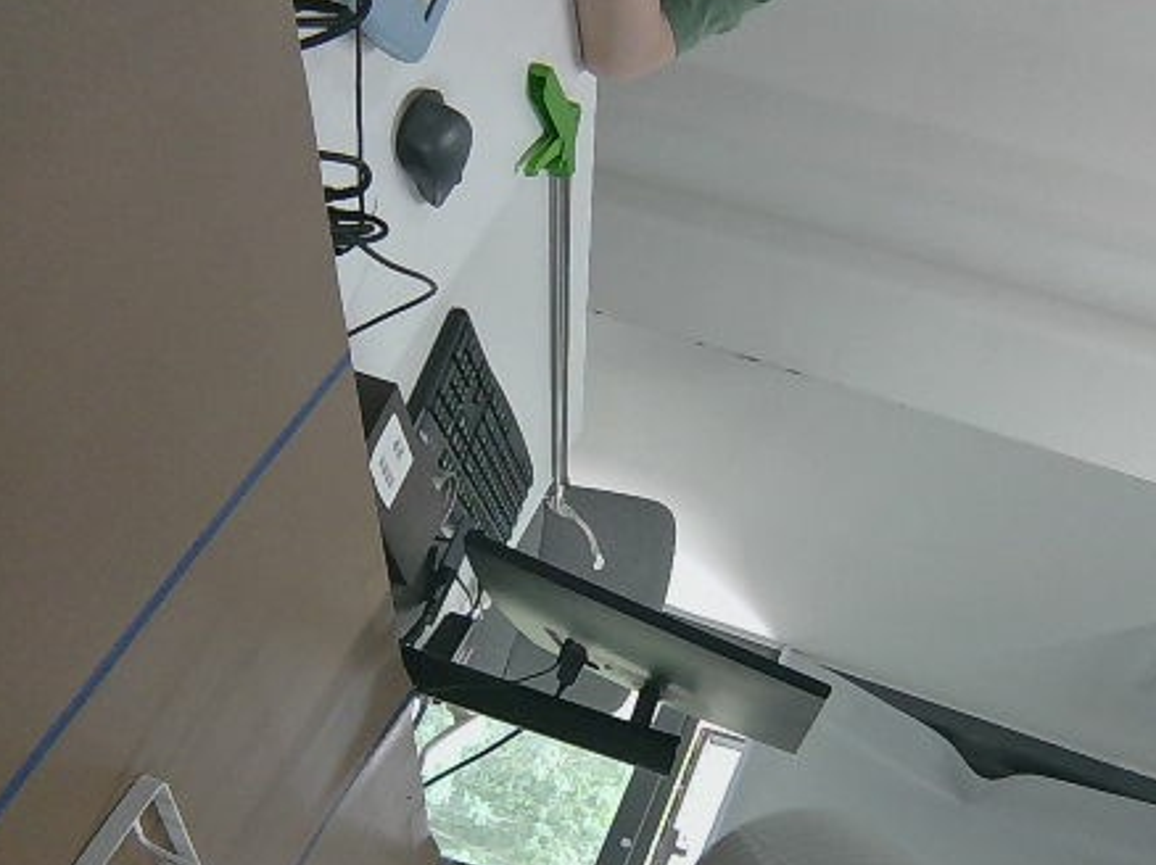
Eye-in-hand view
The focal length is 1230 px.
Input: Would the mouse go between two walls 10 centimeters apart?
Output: Yes
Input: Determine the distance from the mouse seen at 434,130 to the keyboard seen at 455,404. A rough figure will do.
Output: Around 32 centimeters.
